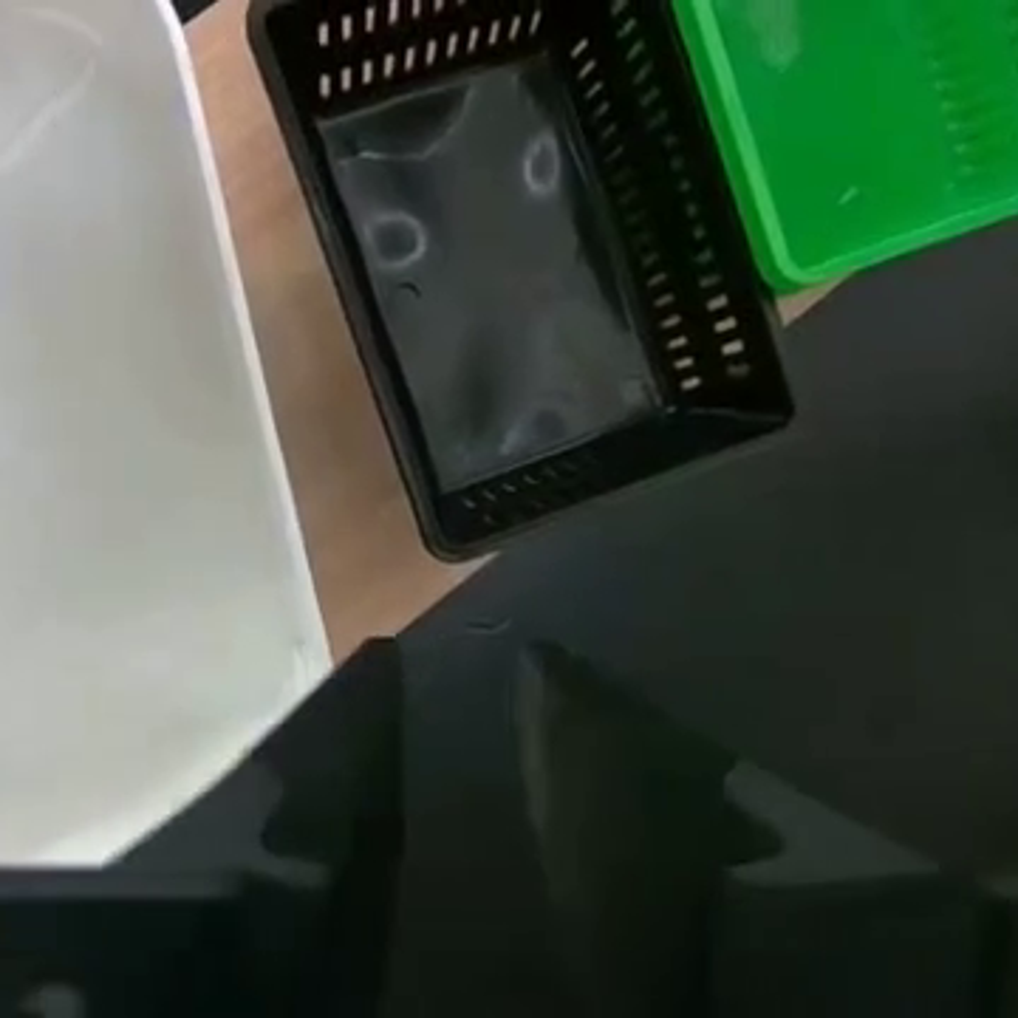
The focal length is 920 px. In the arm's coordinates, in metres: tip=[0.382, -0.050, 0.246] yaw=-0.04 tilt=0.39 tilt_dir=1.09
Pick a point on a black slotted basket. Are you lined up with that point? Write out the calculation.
Black slotted basket: at (352, 55)
Spot straight below the gripper: (310, 576)
Error right in the image ≈ 0.010 m
Error up in the image ≈ 0.159 m
Image right, in the arm's axes = (cos(yaw), sin(yaw)) = (cos(-0.04), sin(-0.04)) = (0.999, -0.040)
Image up, in the arm's axes = (-sin(yaw), cos(yaw)) = (0.040, 0.999)
Move = error right * image right + error up * image up = 0.010 * (0.999, -0.040) + 0.159 * (0.040, 0.999) = (0.016, 0.158) m
Target = tip + move = (0.382, -0.050) + (0.016, 0.158) = (0.398, 0.108) m
Length of the move = sqrt(0.016^2 + 0.158^2) = 0.159 m
Lined up (within 0.02 m)? 0.159 >= 0.02, so no
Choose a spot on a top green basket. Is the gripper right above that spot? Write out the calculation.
Top green basket: at (917, 114)
Spot straight below the gripper: (310, 576)
Error right in the image ≈ 0.183 m
Error up in the image ≈ 0.143 m
Image right, in the arm's axes = (cos(yaw), sin(yaw)) = (cos(-0.04), sin(-0.04)) = (0.999, -0.040)
Image up, in the arm's axes = (-sin(yaw), cos(yaw)) = (0.040, 0.999)
Move = error right * image right + error up * image up = 0.183 * (0.999, -0.040) + 0.143 * (0.040, 0.999) = (0.189, 0.136) m
Target = tip + move = (0.382, -0.050) + (0.189, 0.136) = (0.571, 0.086) m
Length of the move = sqrt(0.189^2 + 0.136^2) = 0.233 m
Lined up (within 0.02 m)? 0.233 >= 0.02, so no
